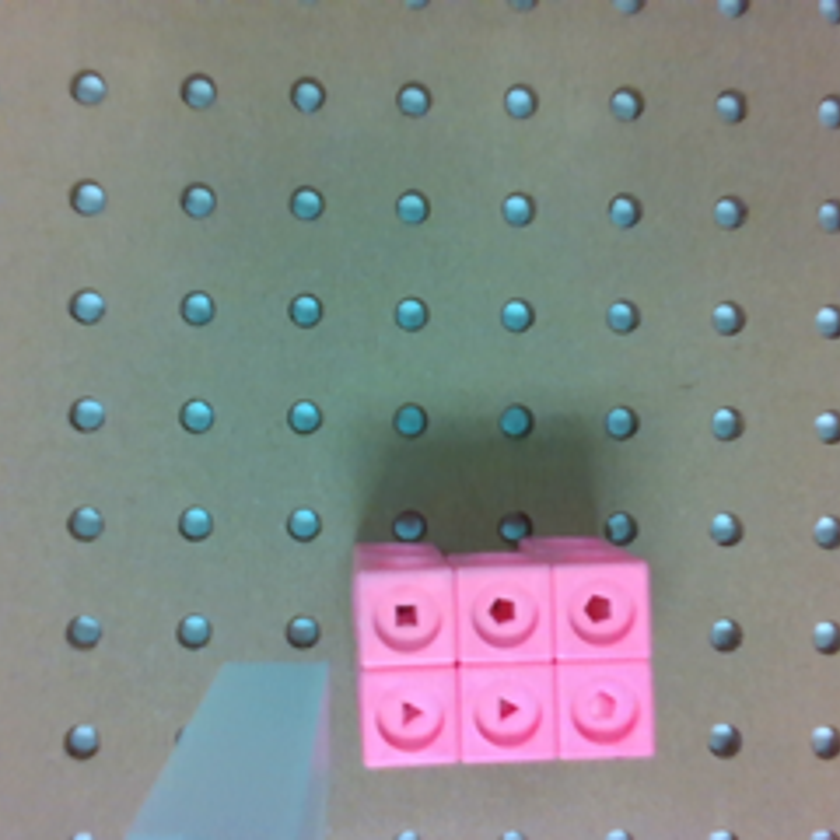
**What's the camera depth reading for the pink block at (x=407, y=708)? A rough figure will do. Answer in a sentence.**
It's 9 inches away.

**Would the pink block at (x=407, y=708) make it through a 2 inches-wide passage?**
yes

